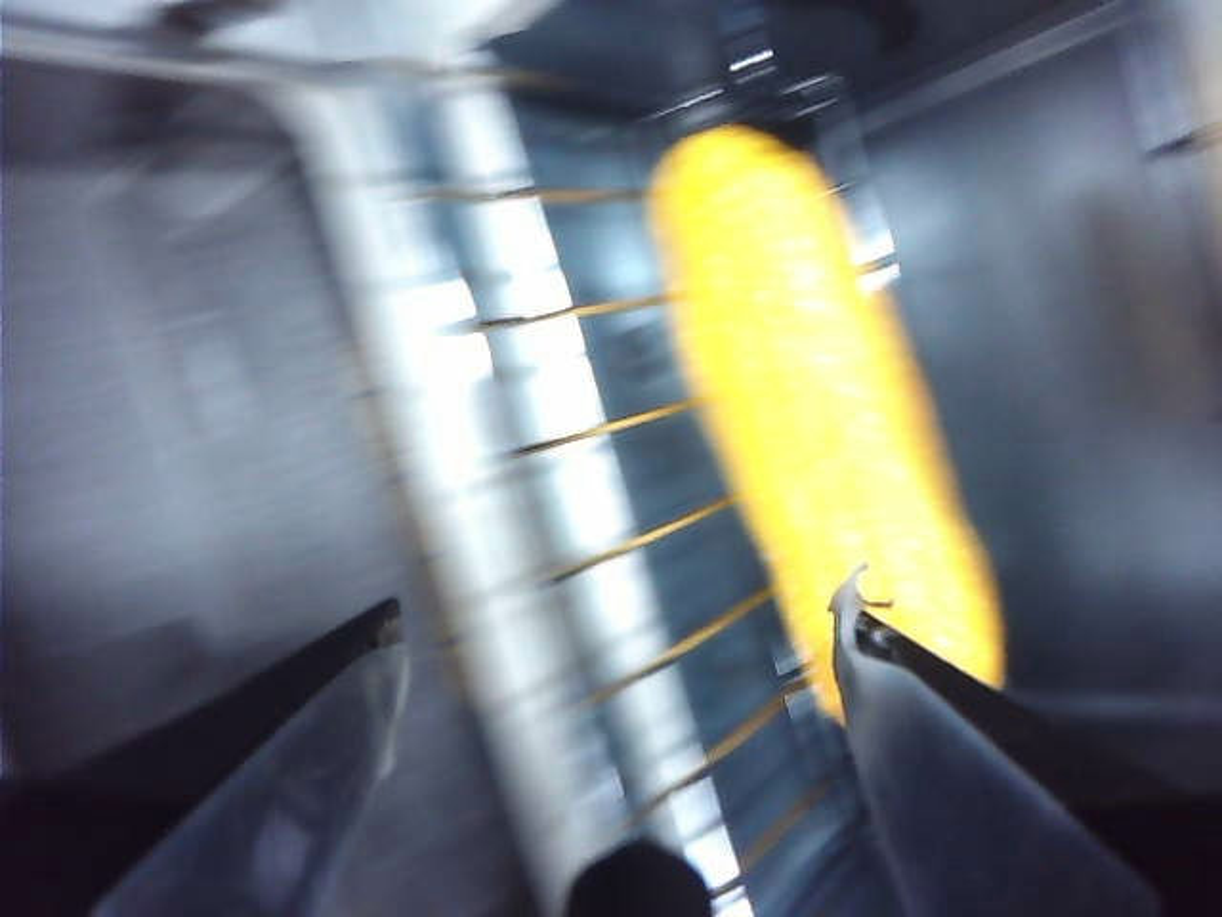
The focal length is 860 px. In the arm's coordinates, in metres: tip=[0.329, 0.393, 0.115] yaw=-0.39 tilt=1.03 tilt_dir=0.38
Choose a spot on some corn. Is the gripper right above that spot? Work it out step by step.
Corn: at (821, 421)
Where the gripper would land: (289, 642)
Offset right in the image ≈ 0.062 m
Offset up in the image ≈ 0.048 m
Image right, in the arm's axes = (cos(yaw), sin(yaw)) = (cos(-0.39), sin(-0.39)) = (0.925, -0.380)
Image up, in the arm's axes = (-sin(yaw), cos(yaw)) = (0.380, 0.925)
Move = offset right * image right + offset up * image up = 0.062 * (0.925, -0.380) + 0.048 * (0.380, 0.925) = (0.076, 0.021) m
Target = tip + move = (0.329, 0.393) + (0.076, 0.021) = (0.405, 0.414) m
Length of the move = sqrt(0.076^2 + 0.021^2) = 0.079 m
Lined up (within 0.02 m)? 0.079 >= 0.02, so no
